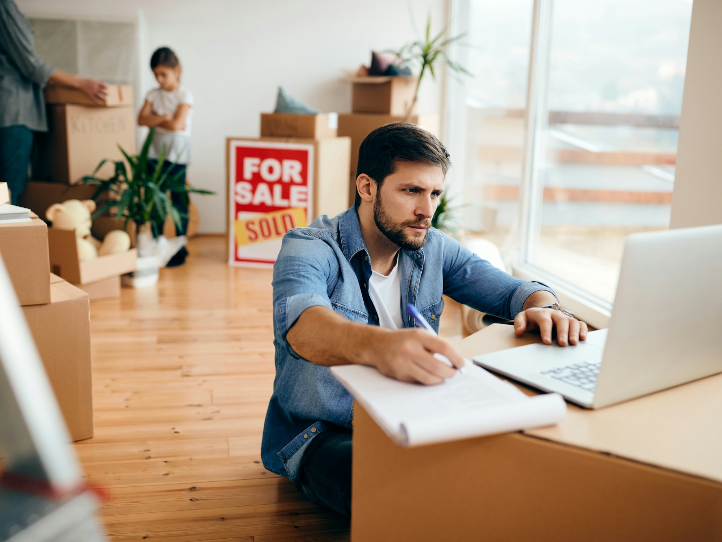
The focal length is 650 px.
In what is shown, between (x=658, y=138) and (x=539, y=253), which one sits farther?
(x=539, y=253)

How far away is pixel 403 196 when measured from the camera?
51.0 inches

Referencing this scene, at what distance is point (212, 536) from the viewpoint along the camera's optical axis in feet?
4.58

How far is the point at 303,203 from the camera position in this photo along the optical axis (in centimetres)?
391

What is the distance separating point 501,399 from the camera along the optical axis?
2.58ft

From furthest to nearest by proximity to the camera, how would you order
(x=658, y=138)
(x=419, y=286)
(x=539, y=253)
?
(x=539, y=253) > (x=658, y=138) > (x=419, y=286)

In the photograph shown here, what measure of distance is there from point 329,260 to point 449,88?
3.85 m

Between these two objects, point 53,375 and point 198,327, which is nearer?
point 53,375

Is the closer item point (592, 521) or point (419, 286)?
point (592, 521)

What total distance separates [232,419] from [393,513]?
1.22m

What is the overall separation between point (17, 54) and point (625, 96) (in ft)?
9.68

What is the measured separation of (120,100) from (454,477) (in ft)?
11.5

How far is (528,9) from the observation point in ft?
11.8

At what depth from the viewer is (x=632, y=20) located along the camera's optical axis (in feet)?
8.76

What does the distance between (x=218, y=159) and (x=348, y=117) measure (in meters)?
1.15

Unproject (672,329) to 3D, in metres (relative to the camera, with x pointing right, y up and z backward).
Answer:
(0.38, -0.07, -0.79)

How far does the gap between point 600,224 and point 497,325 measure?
2105 mm

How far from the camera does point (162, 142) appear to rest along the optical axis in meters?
3.97

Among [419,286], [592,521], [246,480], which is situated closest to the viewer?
[592,521]

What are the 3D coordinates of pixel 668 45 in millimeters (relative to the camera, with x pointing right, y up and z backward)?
(1165, 855, -2455)

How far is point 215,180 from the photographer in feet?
16.3

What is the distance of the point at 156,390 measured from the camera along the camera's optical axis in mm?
2187

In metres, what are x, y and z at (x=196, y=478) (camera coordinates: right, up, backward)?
(-0.41, -0.52, -1.64)
